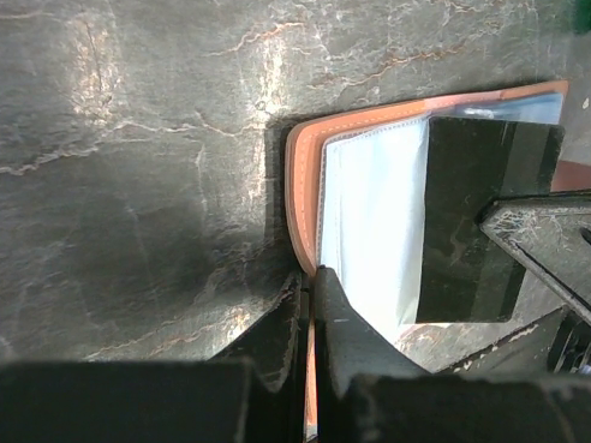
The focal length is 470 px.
Could you check which is nearer to the camera, pixel x=451, y=235 or pixel x=232, y=262?
Answer: pixel x=232, y=262
Where along the depth axis is pixel x=207, y=300, counting from the camera?
Answer: approximately 0.133 m
Please estimate how far the dark credit card at pixel x=455, y=220 lies from pixel x=232, y=262.
Answer: approximately 0.091 m
The dark credit card at pixel x=455, y=220 — depth?
Answer: approximately 0.177 m
Pick the farther one: pixel x=79, y=232 or pixel x=13, y=408.
Answer: pixel x=79, y=232
Which is more close to camera, pixel x=437, y=204 or pixel x=76, y=159?
Answer: pixel x=76, y=159
How far is pixel x=76, y=159 located from pixel x=13, y=408?
Answer: approximately 0.072 m
